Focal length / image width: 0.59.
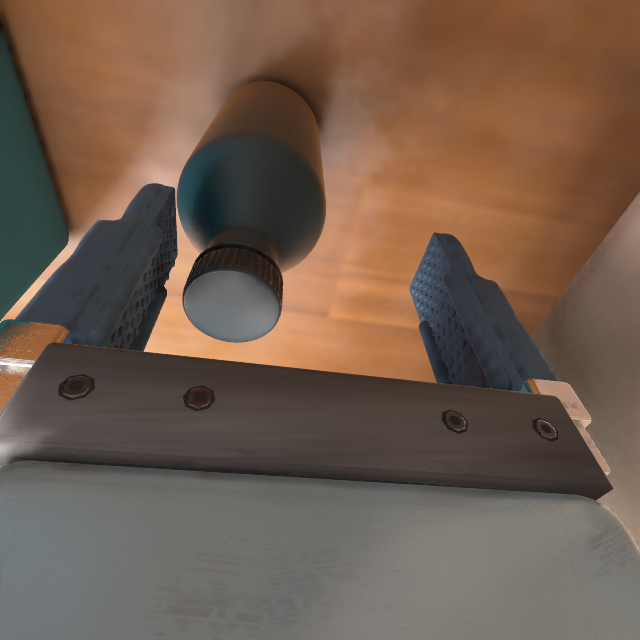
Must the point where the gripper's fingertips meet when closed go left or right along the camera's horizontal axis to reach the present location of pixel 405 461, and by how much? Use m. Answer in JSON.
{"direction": "right", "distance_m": 0.019}

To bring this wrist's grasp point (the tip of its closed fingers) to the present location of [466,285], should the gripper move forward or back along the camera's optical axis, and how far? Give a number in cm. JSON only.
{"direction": "back", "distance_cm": 2.7}

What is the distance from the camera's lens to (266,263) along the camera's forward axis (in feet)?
0.415

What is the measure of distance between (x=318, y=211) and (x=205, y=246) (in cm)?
5.1

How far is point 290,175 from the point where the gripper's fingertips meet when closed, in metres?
0.029

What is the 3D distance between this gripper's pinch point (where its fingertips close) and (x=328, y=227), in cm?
16.2

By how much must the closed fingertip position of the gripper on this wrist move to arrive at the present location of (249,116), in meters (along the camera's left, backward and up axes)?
(0.026, -0.024, 0.062)

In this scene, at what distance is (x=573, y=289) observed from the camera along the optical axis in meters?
0.121

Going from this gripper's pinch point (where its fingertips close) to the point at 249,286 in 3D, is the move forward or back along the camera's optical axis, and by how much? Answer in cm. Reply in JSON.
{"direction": "back", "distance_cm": 3.0}

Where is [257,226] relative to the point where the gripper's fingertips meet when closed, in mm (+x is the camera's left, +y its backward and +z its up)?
(17, 8, 5)

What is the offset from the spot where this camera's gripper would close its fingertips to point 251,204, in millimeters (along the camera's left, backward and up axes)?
(20, 6, 13)

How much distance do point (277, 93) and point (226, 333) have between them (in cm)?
15.5

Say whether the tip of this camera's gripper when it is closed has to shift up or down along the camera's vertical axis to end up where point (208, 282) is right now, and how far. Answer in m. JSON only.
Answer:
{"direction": "down", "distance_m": 0.018}

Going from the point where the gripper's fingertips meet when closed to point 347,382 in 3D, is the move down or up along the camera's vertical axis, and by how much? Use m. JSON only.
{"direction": "down", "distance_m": 0.041}

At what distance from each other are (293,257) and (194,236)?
41 mm

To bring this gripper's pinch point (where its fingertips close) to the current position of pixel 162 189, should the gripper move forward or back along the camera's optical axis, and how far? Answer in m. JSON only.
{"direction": "back", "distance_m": 0.020}

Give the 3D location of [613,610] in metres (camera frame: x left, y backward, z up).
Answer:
(-0.037, -0.049, -0.037)

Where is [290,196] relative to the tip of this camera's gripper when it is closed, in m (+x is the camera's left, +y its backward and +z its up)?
(0.006, -0.004, 0.019)

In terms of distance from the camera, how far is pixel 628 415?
9.7cm

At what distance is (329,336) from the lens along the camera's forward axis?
0.385m
